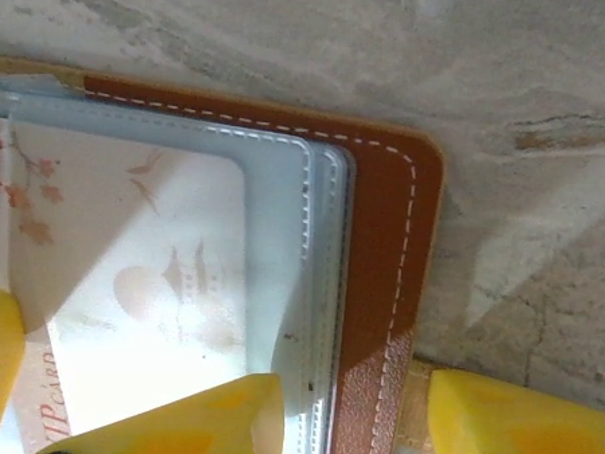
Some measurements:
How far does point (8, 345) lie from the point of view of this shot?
10.7 centimeters
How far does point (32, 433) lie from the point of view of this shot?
13.3 centimeters
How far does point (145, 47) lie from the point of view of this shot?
8.2 centimeters
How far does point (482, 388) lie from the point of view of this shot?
8.0 centimeters
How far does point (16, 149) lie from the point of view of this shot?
9.5 centimeters
